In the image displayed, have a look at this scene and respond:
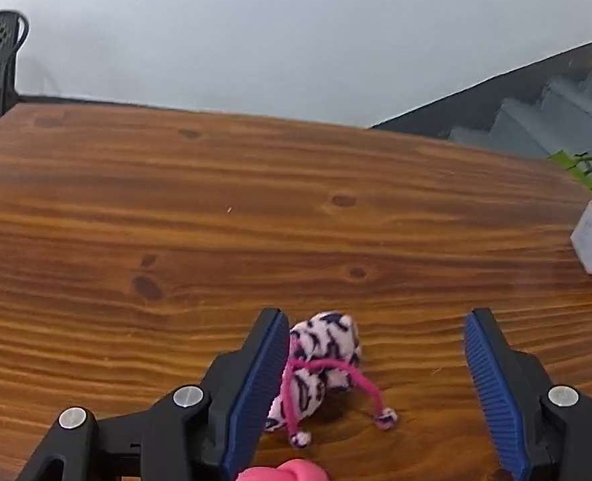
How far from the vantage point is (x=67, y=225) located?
33.6 cm

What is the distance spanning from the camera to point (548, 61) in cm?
155.4

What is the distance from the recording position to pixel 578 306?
340mm

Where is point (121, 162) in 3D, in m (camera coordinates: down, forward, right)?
(-0.082, 0.429, -0.199)

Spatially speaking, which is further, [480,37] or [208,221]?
[480,37]

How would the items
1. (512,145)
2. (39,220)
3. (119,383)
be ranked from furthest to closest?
(512,145) > (39,220) > (119,383)

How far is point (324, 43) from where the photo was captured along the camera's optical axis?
1572mm

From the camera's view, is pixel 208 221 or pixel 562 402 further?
pixel 208 221

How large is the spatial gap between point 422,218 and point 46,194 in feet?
1.32

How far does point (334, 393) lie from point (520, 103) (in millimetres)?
1936

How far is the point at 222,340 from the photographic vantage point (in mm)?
273

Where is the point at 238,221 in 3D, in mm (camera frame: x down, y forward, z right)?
(-17, 380, -54)

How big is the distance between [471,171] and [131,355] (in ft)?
1.65

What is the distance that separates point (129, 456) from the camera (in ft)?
0.21

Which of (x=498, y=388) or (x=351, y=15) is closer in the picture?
(x=498, y=388)

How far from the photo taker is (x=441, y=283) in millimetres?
347

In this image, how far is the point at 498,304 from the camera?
0.33m

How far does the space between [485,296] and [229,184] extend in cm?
27.6

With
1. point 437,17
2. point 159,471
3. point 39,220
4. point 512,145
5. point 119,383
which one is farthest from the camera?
point 512,145

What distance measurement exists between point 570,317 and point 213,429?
0.38 metres

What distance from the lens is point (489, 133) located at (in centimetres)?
179.9

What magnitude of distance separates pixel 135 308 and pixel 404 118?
1.73m

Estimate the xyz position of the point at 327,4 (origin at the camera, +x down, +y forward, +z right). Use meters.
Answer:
(-0.949, 1.468, 0.094)
